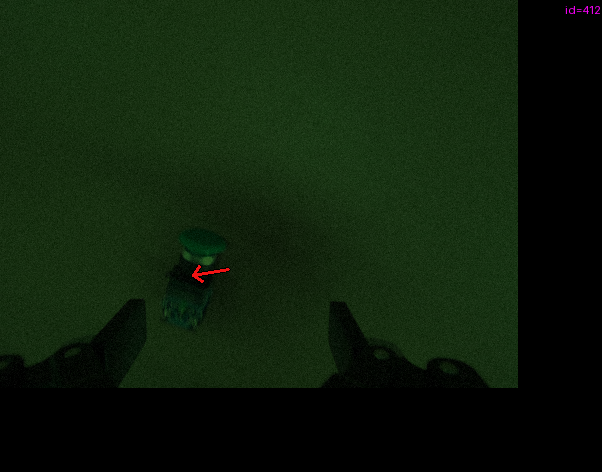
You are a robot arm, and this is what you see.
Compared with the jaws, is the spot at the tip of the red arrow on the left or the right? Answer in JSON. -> {"value": "left"}
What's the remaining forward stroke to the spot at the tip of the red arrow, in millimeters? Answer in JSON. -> {"value_mm": 85}
